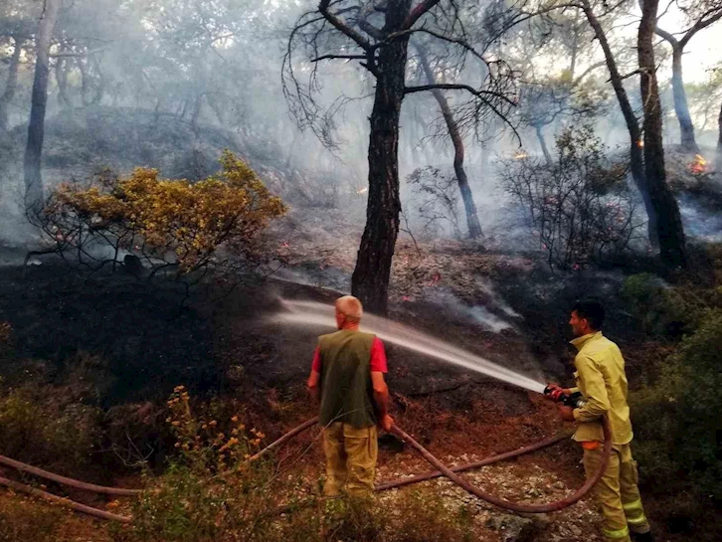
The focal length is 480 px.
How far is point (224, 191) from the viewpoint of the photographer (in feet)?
24.9

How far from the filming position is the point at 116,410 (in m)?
5.54

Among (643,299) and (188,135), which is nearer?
(643,299)

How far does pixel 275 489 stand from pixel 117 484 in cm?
266

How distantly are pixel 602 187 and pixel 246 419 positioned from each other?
8.85m

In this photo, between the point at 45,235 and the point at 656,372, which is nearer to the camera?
the point at 656,372

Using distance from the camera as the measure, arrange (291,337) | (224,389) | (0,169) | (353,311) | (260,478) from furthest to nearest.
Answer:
(0,169)
(291,337)
(224,389)
(353,311)
(260,478)

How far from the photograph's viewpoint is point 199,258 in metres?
7.74

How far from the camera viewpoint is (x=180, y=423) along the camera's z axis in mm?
4910

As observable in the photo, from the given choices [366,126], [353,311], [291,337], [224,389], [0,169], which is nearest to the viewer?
[353,311]

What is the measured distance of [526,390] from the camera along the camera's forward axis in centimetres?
670

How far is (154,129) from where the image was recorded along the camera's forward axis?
918 inches

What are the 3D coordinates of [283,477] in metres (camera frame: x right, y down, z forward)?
(-0.58, 1.56, 3.62)

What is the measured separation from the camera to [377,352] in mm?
3840

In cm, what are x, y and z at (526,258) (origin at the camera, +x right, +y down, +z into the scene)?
(380, -29, 1101)

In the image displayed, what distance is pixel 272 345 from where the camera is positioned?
23.4 feet

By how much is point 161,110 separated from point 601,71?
80.5 feet

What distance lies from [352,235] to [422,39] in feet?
24.9

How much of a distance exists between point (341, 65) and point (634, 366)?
29.6 meters

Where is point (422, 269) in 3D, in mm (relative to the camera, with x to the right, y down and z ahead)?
(1349, -42, 10607)

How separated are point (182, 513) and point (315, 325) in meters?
5.08

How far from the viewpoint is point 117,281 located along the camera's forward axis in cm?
854

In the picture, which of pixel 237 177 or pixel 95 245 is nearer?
pixel 237 177
